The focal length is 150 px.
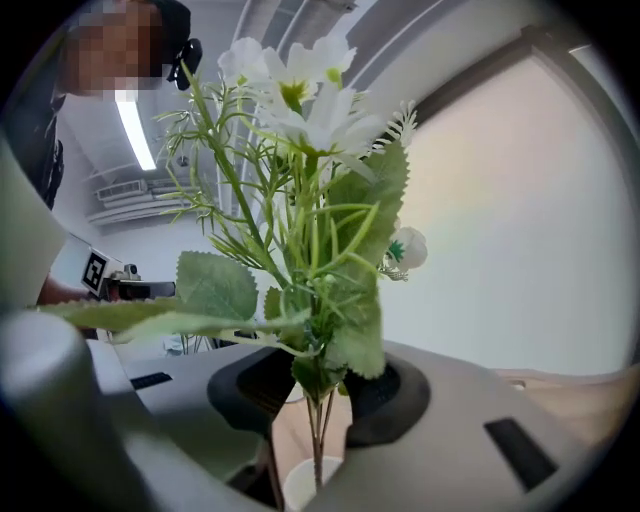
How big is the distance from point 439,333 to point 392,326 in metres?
0.316

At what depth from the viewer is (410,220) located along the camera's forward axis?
28.21 inches

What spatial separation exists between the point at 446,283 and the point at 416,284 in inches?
6.39

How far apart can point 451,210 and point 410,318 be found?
62.0 cm

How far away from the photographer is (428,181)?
59.4 cm

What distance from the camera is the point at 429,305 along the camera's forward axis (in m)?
0.669

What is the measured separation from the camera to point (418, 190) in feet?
2.123

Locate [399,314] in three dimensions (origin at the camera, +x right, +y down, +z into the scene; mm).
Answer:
(493, 369, 832)

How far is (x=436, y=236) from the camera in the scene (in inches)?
24.12

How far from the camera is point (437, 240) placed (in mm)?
611

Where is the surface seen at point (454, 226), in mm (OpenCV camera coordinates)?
(601, -126, 534)

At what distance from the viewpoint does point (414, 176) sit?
0.648 m

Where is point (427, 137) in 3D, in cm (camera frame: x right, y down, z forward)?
(52.8, -57.4, 53.1)

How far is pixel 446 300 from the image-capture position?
591 mm

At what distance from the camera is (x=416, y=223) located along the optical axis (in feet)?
2.269
